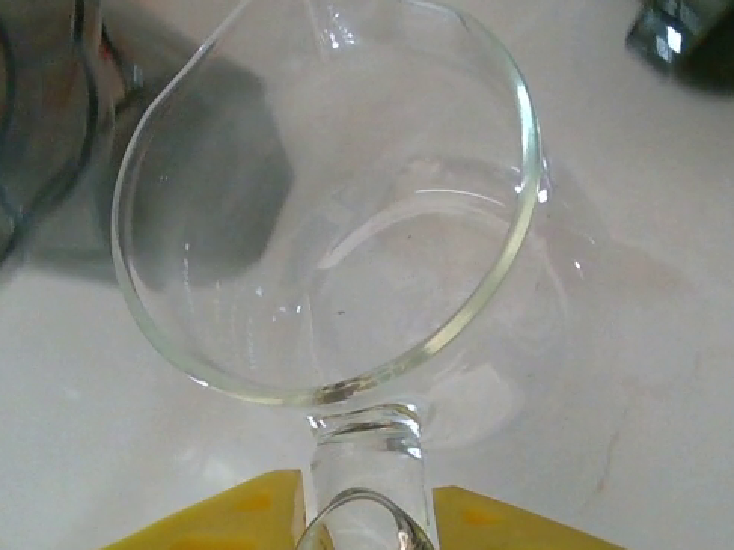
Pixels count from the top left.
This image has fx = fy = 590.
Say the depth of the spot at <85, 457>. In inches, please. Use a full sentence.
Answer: The spot at <85, 457> is at a depth of 9.5 in.
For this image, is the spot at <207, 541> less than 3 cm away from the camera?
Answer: no
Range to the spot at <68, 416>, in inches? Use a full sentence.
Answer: From the lens, the spot at <68, 416> is about 9.7 in away.
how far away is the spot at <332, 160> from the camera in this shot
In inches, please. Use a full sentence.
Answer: From where the picture was taken, the spot at <332, 160> is about 8.4 in away.
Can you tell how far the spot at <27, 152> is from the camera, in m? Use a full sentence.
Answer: The spot at <27, 152> appears at a camera distance of 0.135 m.
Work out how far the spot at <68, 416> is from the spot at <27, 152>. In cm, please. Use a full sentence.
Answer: Going straight from the spot at <68, 416> to the spot at <27, 152> covers 15.0 cm.
